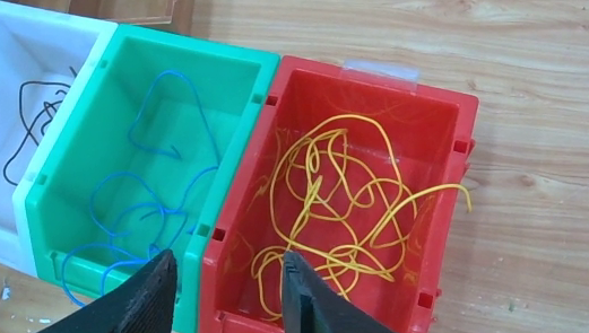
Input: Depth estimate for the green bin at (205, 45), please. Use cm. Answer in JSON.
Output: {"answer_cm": 32.2}
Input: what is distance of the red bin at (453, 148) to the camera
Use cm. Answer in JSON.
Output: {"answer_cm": 27.8}
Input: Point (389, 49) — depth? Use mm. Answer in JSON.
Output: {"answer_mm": 404}
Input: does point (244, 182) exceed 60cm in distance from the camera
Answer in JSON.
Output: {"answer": false}
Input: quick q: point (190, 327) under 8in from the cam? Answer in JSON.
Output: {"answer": false}
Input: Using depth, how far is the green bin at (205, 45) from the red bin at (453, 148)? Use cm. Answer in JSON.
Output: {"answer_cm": 16.8}
